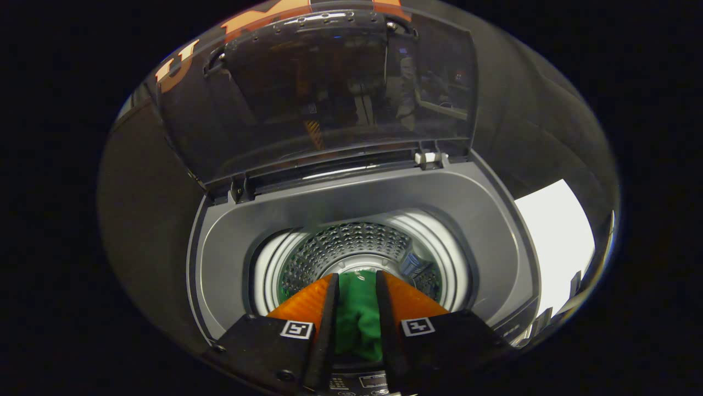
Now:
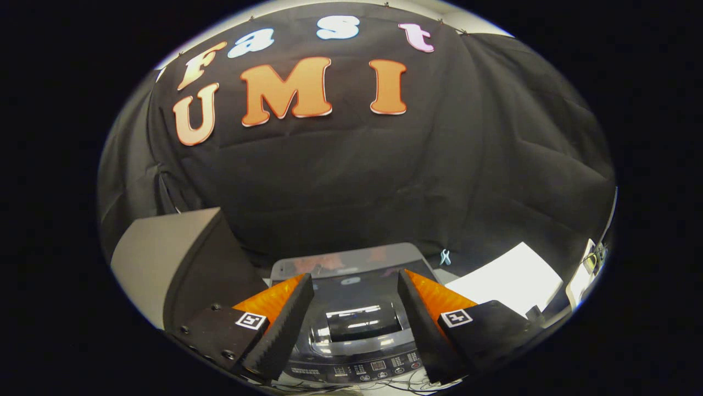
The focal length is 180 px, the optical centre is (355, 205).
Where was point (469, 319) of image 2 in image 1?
on the gripper
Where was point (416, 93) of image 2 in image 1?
out of view
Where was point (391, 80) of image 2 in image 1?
out of view
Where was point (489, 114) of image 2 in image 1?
out of view
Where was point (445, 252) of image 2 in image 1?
hidden
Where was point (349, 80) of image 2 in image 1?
out of view
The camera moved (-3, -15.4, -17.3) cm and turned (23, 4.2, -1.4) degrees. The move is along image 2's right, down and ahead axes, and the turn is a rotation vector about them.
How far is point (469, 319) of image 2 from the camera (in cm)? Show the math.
In image 1: it moves with the camera, so can't triangulate
Depth ≈ 5.8 cm
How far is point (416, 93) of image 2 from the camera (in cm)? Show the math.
In image 1: out of view, so can't triangulate
Depth ≈ 64.7 cm
